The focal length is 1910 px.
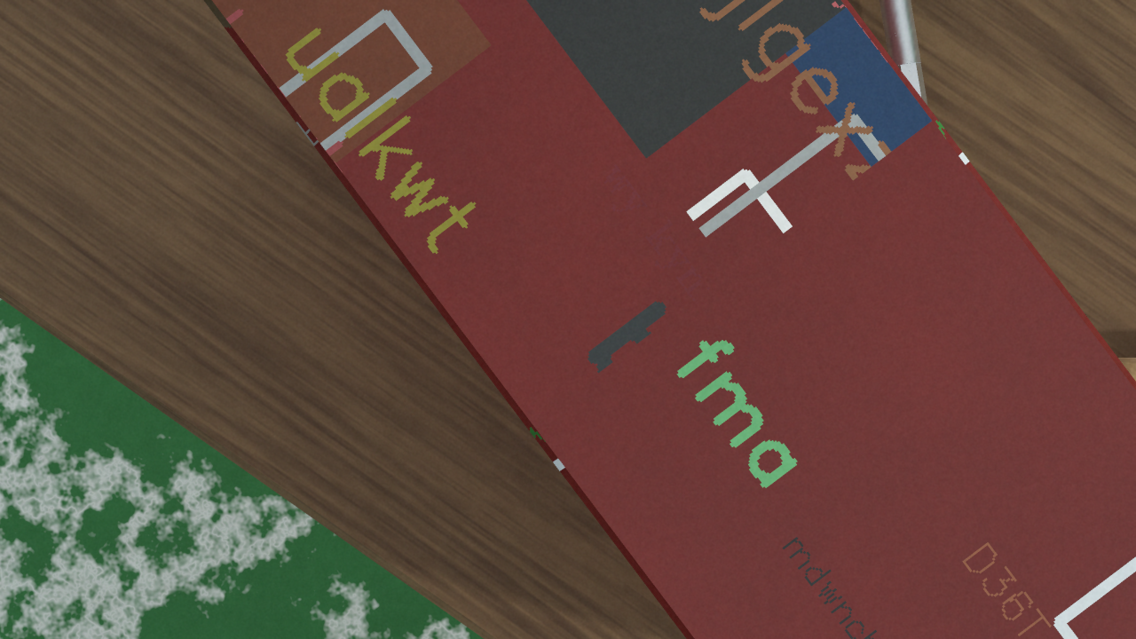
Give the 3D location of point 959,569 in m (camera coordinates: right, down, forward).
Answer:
(0.045, 0.029, 0.221)

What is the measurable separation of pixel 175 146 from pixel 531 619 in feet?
0.432

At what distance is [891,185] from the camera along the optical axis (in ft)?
0.724

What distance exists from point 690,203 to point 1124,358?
0.219 meters

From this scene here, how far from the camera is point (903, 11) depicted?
1.347 ft

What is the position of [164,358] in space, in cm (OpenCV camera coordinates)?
(-9.0, 0.9, 42.5)

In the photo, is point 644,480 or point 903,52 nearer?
point 644,480

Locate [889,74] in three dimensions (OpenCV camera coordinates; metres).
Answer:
(0.037, -0.028, 0.221)

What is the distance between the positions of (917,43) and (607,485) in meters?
0.219

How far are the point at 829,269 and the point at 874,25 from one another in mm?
216

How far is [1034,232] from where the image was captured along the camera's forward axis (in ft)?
1.395

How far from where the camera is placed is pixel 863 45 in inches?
8.69

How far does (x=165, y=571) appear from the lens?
1060 millimetres

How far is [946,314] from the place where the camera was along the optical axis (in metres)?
0.221

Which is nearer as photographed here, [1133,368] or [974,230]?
[974,230]

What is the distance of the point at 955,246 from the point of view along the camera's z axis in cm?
22.1

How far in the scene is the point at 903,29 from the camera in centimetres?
41.1

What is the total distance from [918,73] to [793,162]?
200 millimetres

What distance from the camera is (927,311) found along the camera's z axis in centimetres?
22.1

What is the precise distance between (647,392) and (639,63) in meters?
0.038

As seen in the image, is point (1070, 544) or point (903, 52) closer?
point (1070, 544)
